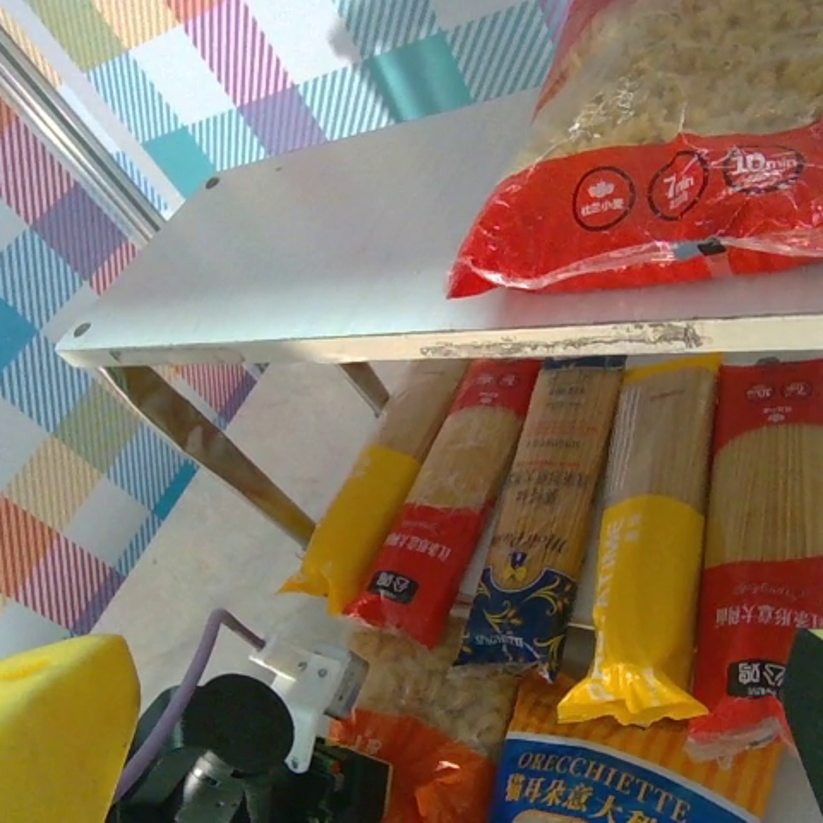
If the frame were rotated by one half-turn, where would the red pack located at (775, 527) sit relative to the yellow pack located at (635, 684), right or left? Left
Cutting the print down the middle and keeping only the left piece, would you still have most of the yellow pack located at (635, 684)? No
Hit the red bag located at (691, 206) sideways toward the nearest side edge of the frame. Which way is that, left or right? Right
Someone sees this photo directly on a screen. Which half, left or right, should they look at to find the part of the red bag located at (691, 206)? Right
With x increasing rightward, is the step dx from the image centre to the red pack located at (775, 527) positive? Yes
